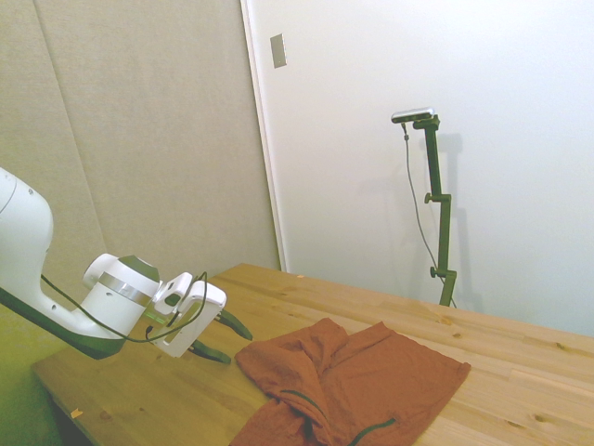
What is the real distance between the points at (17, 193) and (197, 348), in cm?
48.4
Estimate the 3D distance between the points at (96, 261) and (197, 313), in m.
0.217
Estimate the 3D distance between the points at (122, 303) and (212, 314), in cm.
18.6
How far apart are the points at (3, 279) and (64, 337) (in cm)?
13.9
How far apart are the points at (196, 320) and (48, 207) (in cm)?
36.2
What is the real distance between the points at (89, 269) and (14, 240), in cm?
24.1
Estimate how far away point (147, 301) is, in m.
0.656
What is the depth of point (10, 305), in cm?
49.7
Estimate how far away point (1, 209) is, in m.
0.438
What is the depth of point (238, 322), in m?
0.792
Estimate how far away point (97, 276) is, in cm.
66.2
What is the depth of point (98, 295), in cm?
61.6
